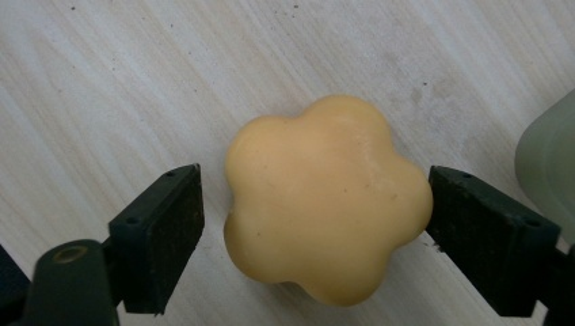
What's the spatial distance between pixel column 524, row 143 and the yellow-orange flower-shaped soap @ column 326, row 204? approximately 9.0cm
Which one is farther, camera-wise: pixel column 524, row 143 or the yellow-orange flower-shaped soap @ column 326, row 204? pixel column 524, row 143
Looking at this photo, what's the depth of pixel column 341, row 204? approximately 7.5cm
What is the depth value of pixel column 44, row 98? approximately 11.7cm
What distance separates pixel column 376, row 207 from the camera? approximately 7.6cm
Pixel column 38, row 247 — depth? approximately 12.0cm
